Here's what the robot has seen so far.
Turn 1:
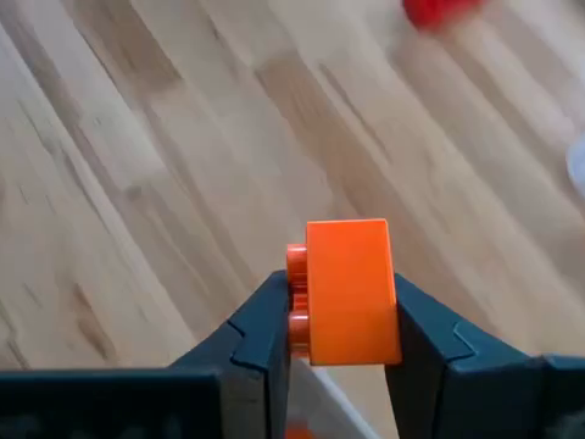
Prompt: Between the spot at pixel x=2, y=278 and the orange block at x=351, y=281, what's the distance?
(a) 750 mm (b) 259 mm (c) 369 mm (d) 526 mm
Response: b

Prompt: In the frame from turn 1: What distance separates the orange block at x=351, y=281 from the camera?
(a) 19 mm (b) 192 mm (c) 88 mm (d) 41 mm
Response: c

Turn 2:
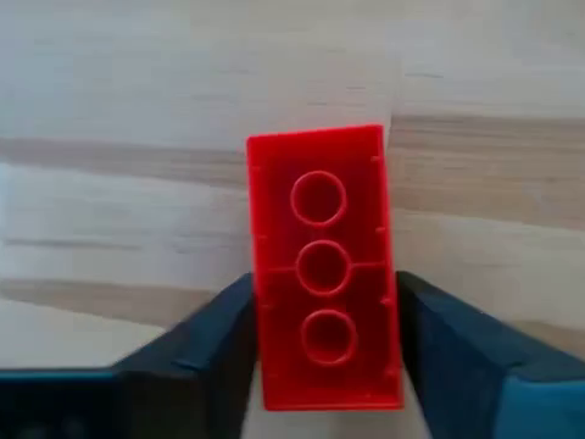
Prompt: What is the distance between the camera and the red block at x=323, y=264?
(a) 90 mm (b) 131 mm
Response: a

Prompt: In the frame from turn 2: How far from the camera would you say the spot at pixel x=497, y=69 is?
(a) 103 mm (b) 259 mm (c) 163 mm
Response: a

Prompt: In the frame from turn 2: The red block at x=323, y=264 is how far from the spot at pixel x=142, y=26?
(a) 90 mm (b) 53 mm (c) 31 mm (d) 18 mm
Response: a

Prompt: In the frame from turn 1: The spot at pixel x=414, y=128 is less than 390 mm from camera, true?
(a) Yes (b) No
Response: a

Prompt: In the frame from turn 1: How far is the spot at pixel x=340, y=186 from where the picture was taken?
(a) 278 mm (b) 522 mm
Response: a

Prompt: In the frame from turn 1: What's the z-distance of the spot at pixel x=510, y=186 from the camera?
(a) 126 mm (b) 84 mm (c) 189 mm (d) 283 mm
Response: d

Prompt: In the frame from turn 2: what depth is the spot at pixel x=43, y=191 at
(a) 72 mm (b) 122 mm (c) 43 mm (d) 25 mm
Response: b

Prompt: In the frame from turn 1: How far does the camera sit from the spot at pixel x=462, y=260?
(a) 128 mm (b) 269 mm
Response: b

